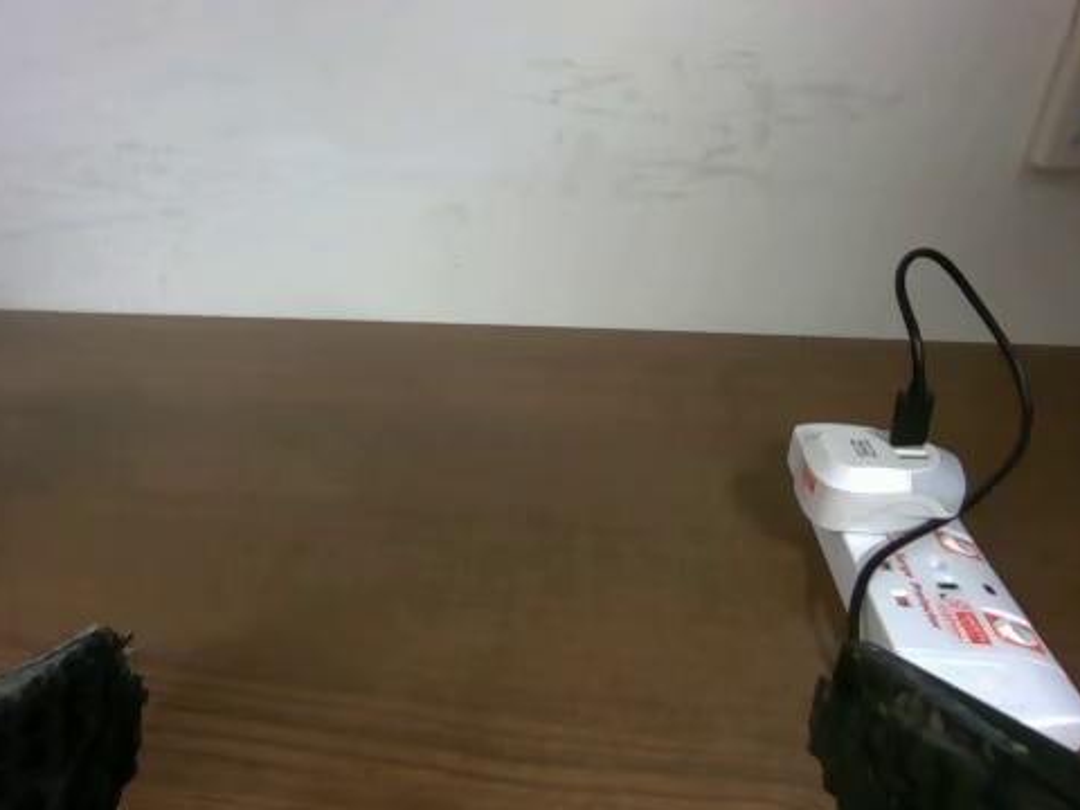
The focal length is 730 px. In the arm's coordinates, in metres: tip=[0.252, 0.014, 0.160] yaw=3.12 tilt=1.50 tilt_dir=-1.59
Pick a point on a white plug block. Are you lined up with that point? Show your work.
White plug block: pixel (874, 462)
Spot straight below the gripper: below the image
Offset right in the image ≈ 0.177 m
Offset up in the image ≈ 0.219 m
Image right, in the arm's axes = (cos(yaw), sin(yaw)) = (cos(3.12), sin(3.12)) = (-1.000, 0.022)
Image up, in the arm's axes = (-sin(yaw), cos(yaw)) = (-0.022, -1.000)
Move = offset right × image right + offset up × image up = 0.177 × (-1.000, 0.022) + 0.219 × (-0.022, -1.000) = (-0.182, -0.215) m
Goal = tip + move = (0.252, 0.014) + (-0.182, -0.215) = (0.070, -0.201) m
Distance to move = √((-0.182)² + (-0.215)²) = 0.282 m
Lined up (within 0.02 m)? 0.282 ≥ 0.02, so no
